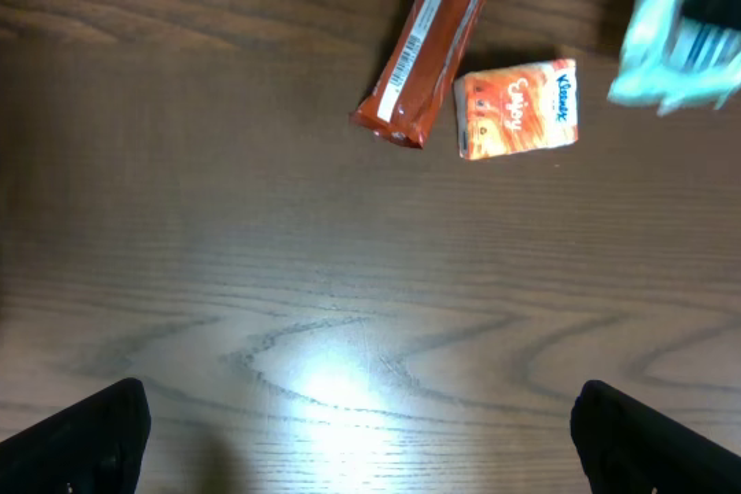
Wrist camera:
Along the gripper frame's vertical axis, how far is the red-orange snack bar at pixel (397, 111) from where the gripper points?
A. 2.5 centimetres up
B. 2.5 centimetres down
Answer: A. 2.5 centimetres up
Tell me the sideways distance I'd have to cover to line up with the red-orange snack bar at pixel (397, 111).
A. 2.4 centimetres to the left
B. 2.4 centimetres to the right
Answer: B. 2.4 centimetres to the right
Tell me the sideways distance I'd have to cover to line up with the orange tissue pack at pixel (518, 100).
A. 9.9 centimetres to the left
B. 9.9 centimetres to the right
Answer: B. 9.9 centimetres to the right
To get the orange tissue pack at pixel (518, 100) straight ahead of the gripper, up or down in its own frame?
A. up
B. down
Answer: A. up
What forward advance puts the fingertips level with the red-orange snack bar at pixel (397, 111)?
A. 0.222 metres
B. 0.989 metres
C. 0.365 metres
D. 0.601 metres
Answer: A. 0.222 metres
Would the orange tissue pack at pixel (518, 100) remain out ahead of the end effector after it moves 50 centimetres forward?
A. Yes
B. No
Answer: B. No
